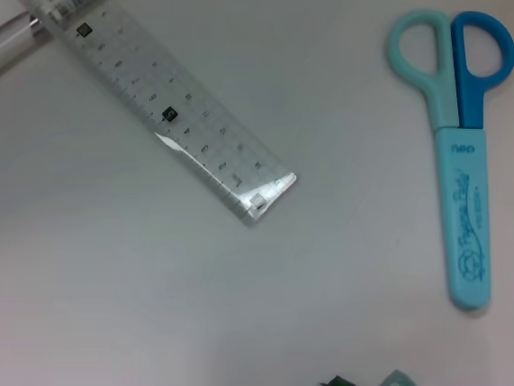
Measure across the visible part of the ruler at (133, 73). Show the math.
True span ≈ 2.9 cm
Edges: (114, 93), (161, 46)
Span in the image = sqrt((161 - 114)^2 + (93 - 46)^2) = 66 px
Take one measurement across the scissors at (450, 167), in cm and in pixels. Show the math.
True span ≈ 11.6 cm
Edges: (450, 22), (450, 297)
Span in the image = 297 - 22 = 275 px
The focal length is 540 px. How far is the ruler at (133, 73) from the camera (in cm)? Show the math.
Distance from the camera = focal length * true span / span in the image = 540 * 2.9 / 66 = 23.7 cm
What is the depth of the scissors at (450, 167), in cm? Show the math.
Distance from the camera = focal length * true span / span in the image = 540 * 11.6 / 275 = 22.8 cm
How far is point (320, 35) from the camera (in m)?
0.233
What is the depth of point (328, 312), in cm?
19.7
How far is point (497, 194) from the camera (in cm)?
21.1
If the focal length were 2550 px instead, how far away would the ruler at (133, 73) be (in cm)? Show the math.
Distance from the camera = focal length * true span / span in the image = 2550 * 2.9 / 66 = 112.0 cm
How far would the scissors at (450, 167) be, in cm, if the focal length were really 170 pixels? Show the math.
Distance from the camera = focal length * true span / span in the image = 170 * 11.6 / 275 = 7.2 cm
